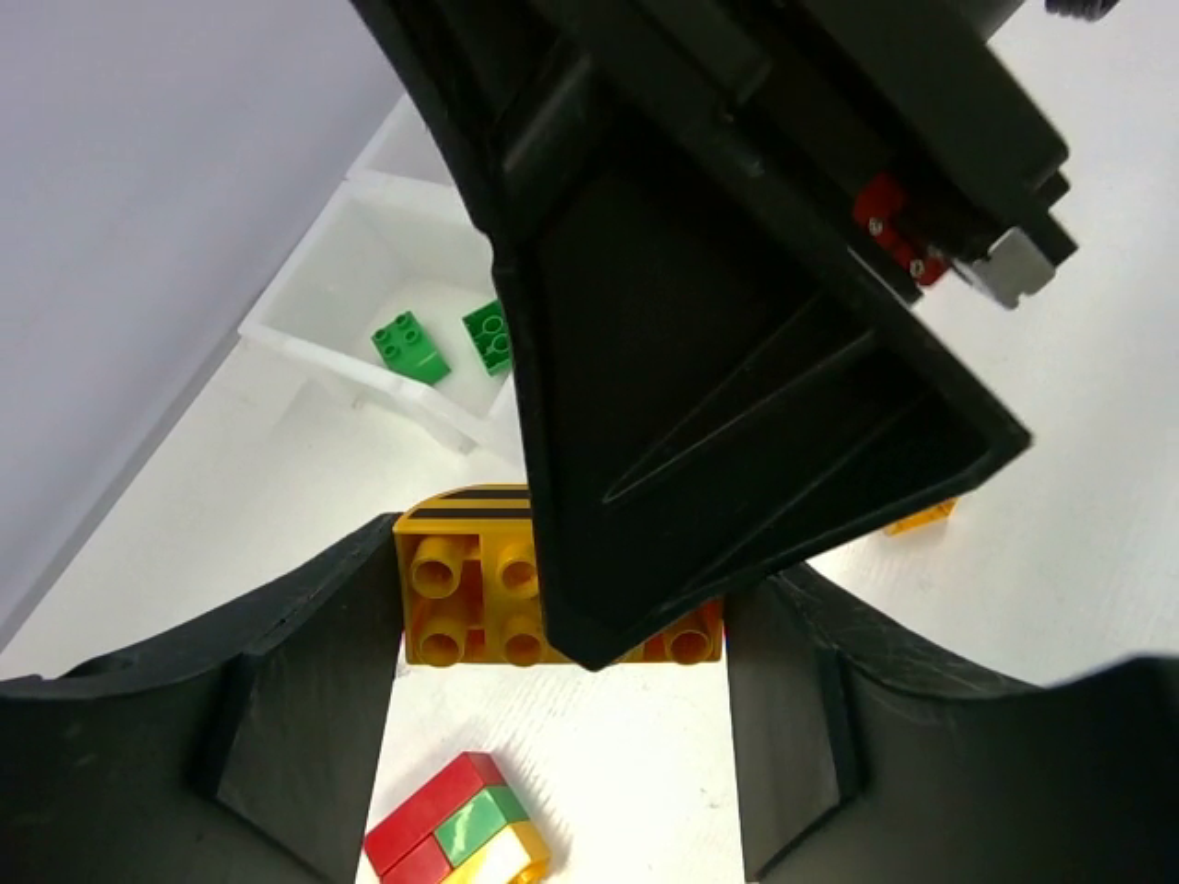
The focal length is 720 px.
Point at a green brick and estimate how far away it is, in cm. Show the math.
Position in the image: (492, 809)
Endpoints: (443, 846), (514, 797)
Apparent span = √((514 − 443)² + (846 − 797)²) = 86 px
Physical span ≈ 3.7 cm
Distance = focal length × physical span / apparent span = 720 × 3.7 / 86 = 31.0 cm
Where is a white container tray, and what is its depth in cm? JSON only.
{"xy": [395, 247], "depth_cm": 47.5}
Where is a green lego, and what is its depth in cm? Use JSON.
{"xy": [485, 323], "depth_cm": 44.2}
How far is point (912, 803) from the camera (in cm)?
5.7
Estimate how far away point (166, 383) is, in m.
0.53
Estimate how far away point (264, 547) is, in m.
0.45
